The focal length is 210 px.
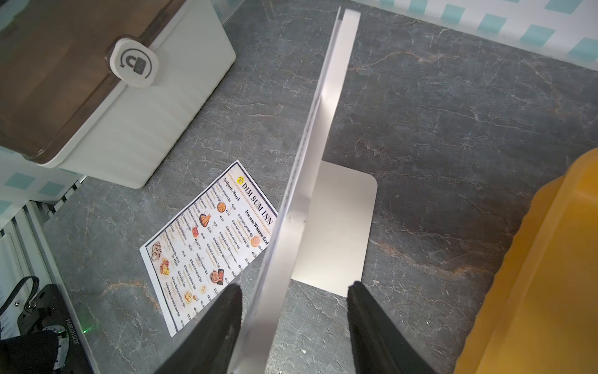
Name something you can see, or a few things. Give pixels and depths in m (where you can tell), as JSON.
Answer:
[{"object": "panel", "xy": [323, 112], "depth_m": 0.093}, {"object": "yellow tray", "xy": [533, 275]}]

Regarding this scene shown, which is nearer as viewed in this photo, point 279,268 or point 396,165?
point 279,268

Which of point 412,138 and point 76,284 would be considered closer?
point 412,138

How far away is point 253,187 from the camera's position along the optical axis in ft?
1.077

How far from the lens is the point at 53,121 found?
24.3 cm

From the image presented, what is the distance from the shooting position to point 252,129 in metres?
0.367

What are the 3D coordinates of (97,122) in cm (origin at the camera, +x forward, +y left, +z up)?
(27.4, 25.8, 7.2)

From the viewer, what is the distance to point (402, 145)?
0.974 ft

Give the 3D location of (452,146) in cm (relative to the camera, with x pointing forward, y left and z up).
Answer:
(28.1, -21.3, 4.3)

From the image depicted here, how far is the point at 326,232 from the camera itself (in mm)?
279

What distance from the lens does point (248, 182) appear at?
1.094 ft

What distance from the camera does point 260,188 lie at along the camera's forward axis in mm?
327

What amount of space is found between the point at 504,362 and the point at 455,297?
0.058m

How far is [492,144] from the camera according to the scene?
270 mm

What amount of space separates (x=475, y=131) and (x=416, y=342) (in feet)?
0.841

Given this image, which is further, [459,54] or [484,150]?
[459,54]

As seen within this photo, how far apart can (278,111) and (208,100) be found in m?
0.154

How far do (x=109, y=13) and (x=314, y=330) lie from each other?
16.68 inches
